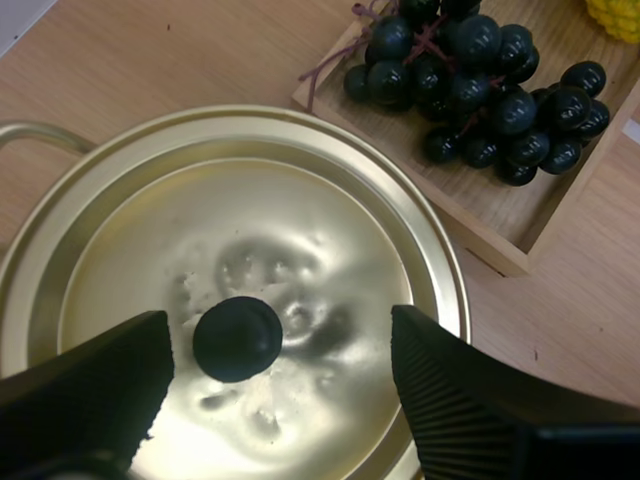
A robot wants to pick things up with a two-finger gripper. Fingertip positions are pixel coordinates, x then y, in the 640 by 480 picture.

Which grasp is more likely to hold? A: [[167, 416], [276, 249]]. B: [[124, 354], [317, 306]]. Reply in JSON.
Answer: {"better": "A", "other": "slips"}

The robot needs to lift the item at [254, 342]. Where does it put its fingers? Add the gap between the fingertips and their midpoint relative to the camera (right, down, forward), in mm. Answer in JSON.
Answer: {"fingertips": [[214, 446], [267, 239]], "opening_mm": 73, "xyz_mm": [-30, 35, 136]}

